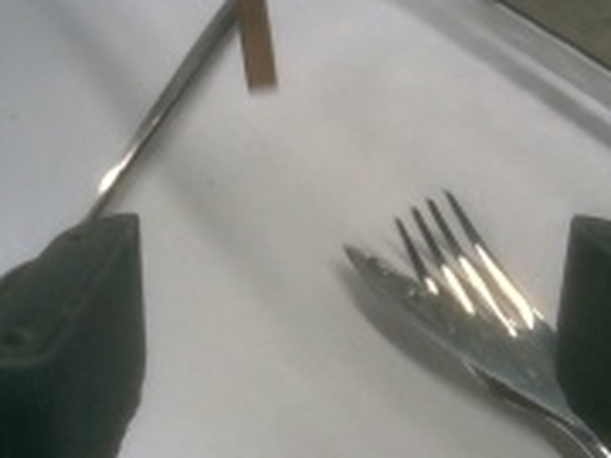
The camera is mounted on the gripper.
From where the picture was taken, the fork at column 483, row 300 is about 8.0 inches away.
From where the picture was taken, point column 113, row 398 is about 3.3 inches away.
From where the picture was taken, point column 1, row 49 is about 11.0 inches away.
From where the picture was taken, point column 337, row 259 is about 8.5 inches away.
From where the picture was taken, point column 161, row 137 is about 9.7 inches away.
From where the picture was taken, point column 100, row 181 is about 9.5 inches away.
